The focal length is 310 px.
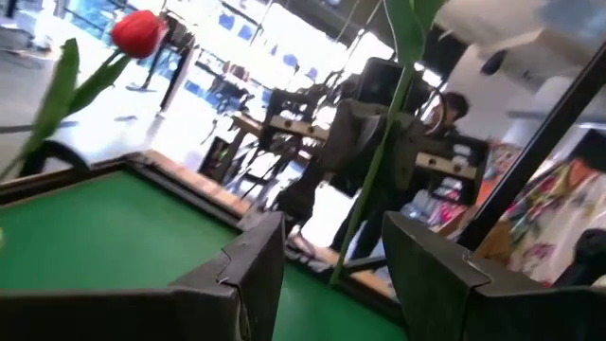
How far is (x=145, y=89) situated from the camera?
4.19 meters

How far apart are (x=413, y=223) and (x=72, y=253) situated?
18.84 inches

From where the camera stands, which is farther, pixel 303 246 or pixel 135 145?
pixel 135 145

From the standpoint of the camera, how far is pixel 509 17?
3894 millimetres

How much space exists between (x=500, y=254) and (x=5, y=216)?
2.90m

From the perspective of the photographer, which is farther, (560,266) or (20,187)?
(560,266)

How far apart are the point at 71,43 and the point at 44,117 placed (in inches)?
2.47

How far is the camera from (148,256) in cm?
47.9

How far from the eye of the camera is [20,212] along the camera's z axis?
0.42m

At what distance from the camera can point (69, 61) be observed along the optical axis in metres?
0.23

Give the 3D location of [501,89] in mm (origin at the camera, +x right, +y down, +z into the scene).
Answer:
(3010, -1298, 4688)

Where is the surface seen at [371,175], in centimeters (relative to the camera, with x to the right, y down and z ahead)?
(4.5, 0.1, 21.2)

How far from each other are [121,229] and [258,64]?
13.819 feet

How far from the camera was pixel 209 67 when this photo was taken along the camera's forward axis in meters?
4.14

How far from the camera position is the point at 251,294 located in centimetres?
6.3

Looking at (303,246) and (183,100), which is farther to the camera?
(183,100)

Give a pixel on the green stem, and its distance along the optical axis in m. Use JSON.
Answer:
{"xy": [371, 176], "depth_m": 0.213}

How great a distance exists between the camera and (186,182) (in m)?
0.74
